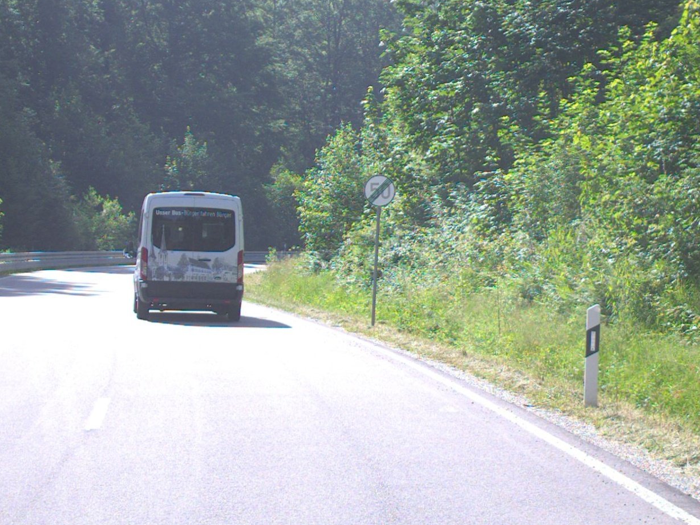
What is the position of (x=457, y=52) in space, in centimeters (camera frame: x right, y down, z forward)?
(282, -550, 5147)

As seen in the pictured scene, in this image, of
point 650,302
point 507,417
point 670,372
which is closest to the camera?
point 507,417

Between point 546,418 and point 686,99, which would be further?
point 686,99

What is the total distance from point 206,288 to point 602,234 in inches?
302

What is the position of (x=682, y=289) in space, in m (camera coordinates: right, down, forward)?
(4.40, 0.36, 25.82)

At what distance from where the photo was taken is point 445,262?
46239mm

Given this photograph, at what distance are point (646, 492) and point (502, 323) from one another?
770 inches

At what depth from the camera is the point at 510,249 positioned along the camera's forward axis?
39786 millimetres

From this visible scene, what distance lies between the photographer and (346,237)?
66.8 m

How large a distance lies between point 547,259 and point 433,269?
382 inches

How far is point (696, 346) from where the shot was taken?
68.9 feet

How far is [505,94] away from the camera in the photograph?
171ft

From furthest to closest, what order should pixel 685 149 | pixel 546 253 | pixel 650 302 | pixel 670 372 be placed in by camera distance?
pixel 546 253 → pixel 685 149 → pixel 650 302 → pixel 670 372

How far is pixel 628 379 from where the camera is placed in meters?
22.5

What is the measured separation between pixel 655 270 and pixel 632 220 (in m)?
2.65

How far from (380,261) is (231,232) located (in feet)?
69.2

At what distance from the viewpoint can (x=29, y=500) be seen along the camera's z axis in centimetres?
1157

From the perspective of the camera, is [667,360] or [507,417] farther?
[667,360]

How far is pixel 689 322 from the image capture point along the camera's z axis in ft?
82.2

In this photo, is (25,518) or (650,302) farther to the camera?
(650,302)

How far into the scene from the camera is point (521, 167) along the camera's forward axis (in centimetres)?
4240

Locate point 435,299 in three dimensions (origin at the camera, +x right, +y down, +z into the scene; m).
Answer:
(1.76, 0.76, 40.11)

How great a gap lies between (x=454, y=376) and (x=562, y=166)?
18747mm
